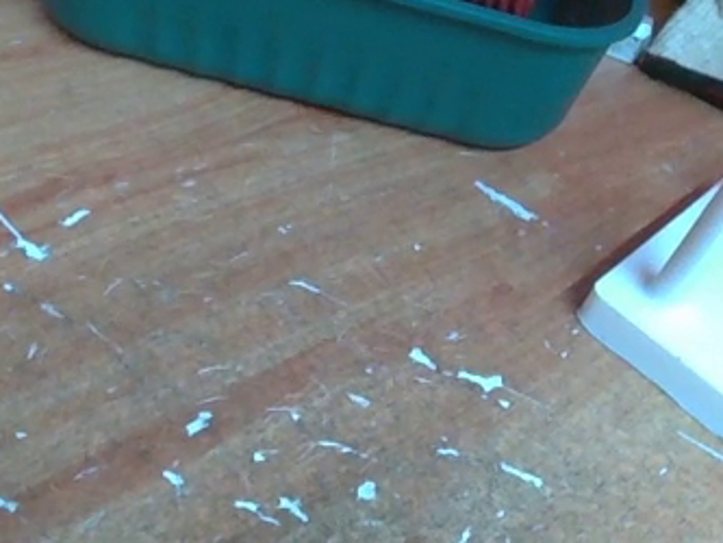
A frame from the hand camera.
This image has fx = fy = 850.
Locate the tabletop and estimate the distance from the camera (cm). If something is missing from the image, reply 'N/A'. (x=185, y=400), 23.5cm
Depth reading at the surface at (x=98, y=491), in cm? Approx. 21.1cm.
